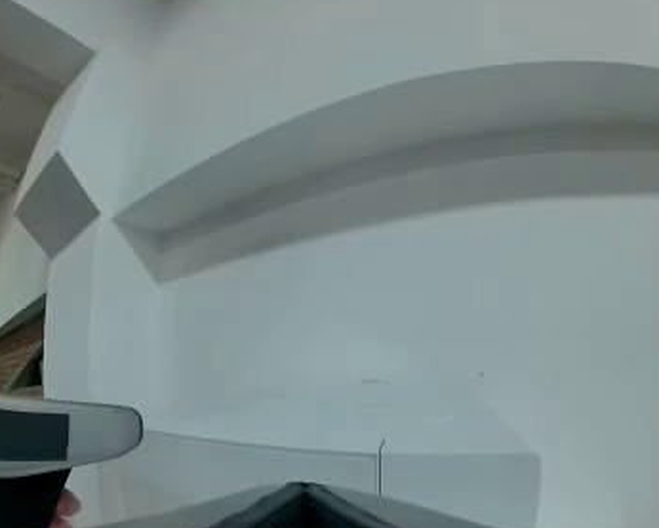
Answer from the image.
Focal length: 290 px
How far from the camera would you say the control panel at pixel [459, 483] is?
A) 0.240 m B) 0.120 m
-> B) 0.120 m
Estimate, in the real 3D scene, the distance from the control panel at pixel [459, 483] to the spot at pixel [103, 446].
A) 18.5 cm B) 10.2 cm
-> A) 18.5 cm
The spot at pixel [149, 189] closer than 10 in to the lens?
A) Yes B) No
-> B) No
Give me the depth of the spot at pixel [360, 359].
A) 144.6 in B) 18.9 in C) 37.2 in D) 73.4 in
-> B) 18.9 in
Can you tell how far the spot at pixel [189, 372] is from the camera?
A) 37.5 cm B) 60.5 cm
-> B) 60.5 cm
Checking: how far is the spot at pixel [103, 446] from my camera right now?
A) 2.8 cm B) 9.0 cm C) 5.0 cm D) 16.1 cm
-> B) 9.0 cm
